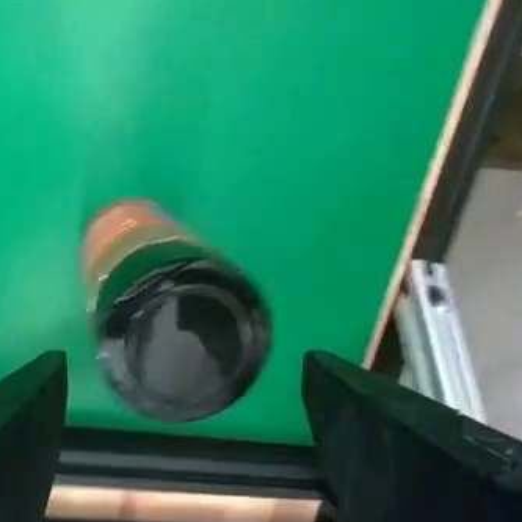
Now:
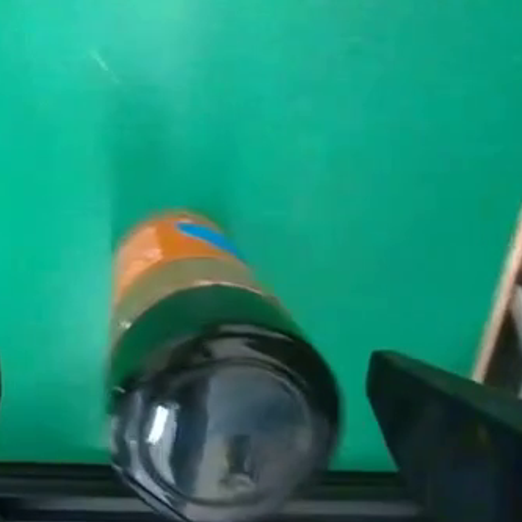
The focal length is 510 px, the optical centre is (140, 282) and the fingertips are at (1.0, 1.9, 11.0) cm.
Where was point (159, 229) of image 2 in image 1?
[127, 208]
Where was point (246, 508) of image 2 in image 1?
[189, 408]
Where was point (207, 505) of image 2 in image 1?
[161, 401]
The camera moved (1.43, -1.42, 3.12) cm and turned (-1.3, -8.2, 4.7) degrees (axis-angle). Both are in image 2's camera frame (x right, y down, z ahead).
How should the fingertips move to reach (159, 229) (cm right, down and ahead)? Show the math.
Same point in image 1: (127, 208)
Lens distortion: small
Corrected for the turn = (127, 208) rotated by (1.3, 8.2, -4.7) degrees = (194, 194)
Disparity in x = 194 - 159 = 35 px
Pixels from centre = 194 - 140 = 54 px
Depth = (focal length × move right - pixels from centre × move ahead) / disparity = (510 × 1.43 - 54 × 3.12) / 35 = (729.3 - 168.48) / 35 = 560.82 / 35 = 16.0 cm
Right of the camera = (x - centre x) × depth / focal length = (159 - 140) × 16.0 / 510 = 0.6 cm
Down from the camera = (y - centre y) × depth / focal length = (229 - 282) × 16.0 / 510 = -1.7 cm
From the fingertips = (right, down, depth) - fingertips = (0.6, -1.7, 16.0) - (1.0, 1.9, 11.0) = (-0.4, -3.6, 5.0) cm
If I closed now, would that point be between the fingertips? no
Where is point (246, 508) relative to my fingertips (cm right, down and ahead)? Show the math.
Same point in image 1: (189, 408)
Lens distortion: small
Corrected for the turn = (189, 408) rotated by (1.3, 8.2, -4.7) degrees = (274, 391)
Disparity in y = 391 - 508 = -117 px
Pixels from centre = 391 - 282 = 109 px
Depth = (focal length × move down - pixels from centre × move ahead) / disparity = (510 × (-1.42) - 109 × 3.12) / (-117) = (-724.2 - 340.08) / (-117) = -1064.28 / (-117) = 9.1 cm
Right of the camera = (x - centre x) × depth / focal length = (246 - 140) × 9.1 / 510 = 1.9 cm
Down from the camera = (y - centre y) × depth / focal length = (508 - 282) × 9.1 / 510 = 4.0 cm
From the fingertips = (right, down, depth) - fingertips = (1.9, 4.0, 9.1) - (1.0, 1.9, 11.0) = (0.9, 2.1, -1.9) cm
If I closed now, would that point be between the fingertips? maybe
